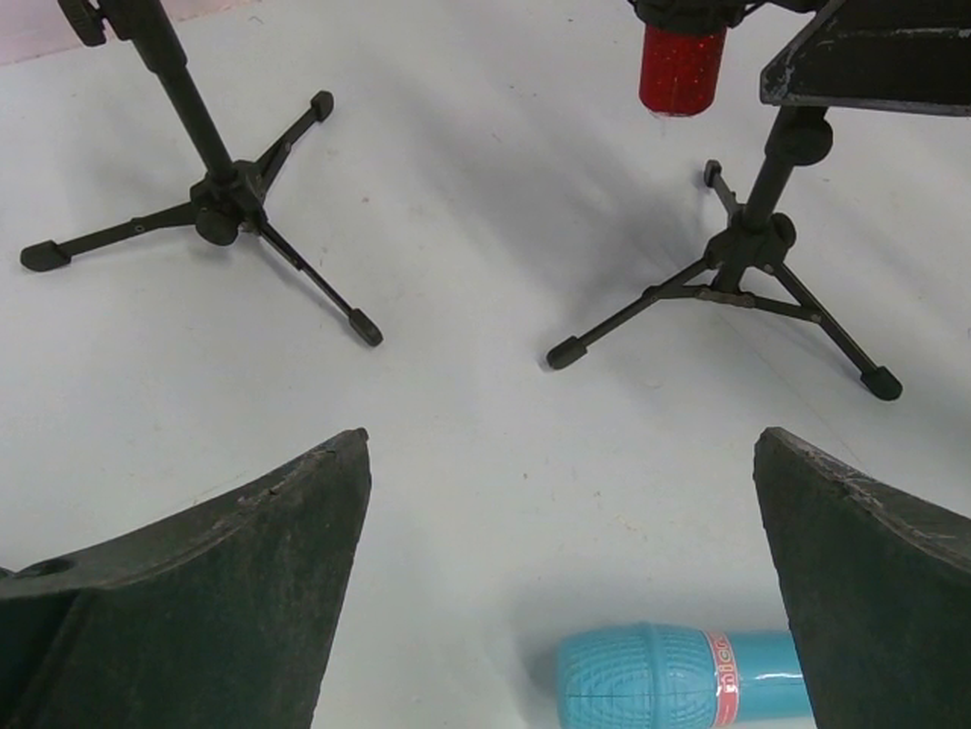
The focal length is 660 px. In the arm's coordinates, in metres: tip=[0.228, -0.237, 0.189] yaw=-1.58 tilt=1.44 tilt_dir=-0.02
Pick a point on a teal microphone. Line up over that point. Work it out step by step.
Teal microphone: at (647, 676)
Spot straight below the gripper: (540, 617)
Error right in the picture ~ 0.041 m
Error up in the picture ~ -0.031 m
Picture right, in the arm's axes = (cos(yaw), sin(yaw)) = (cos(-1.58), sin(-1.58)) = (-0.009, -1.000)
Picture up, in the arm's axes = (-sin(yaw), cos(yaw)) = (1.000, -0.009)
Move = error right * picture right + error up * picture up = 0.041 * (-0.009, -1.000) + (-0.031) * (1.000, -0.009) = (-0.031, -0.041) m
Target = tip + move = (0.228, -0.237) + (-0.031, -0.041) = (0.197, -0.278) m
Distance to move = sqrt((-0.031)**2 + (-0.041)**2) = 0.051 m
Already lined up (within 0.02 m)? 0.051 >= 0.02, so no
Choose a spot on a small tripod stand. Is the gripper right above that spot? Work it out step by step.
Small tripod stand: at (754, 242)
Spot straight below the gripper: (540, 617)
Error right in the picture ~ 0.108 m
Error up in the picture ~ 0.177 m
Picture right, in the arm's axes = (cos(yaw), sin(yaw)) = (cos(-1.58), sin(-1.58)) = (-0.009, -1.000)
Picture up, in the arm's axes = (-sin(yaw), cos(yaw)) = (1.000, -0.009)
Move = error right * picture right + error up * picture up = 0.108 * (-0.009, -1.000) + 0.177 * (1.000, -0.009) = (0.176, -0.110) m
Target = tip + move = (0.228, -0.237) + (0.176, -0.110) = (0.404, -0.347) m
Distance to move = sqrt(0.176**2 + (-0.110)**2) = 0.208 m
Lined up (within 0.02 m)? 0.208 >= 0.02, so no
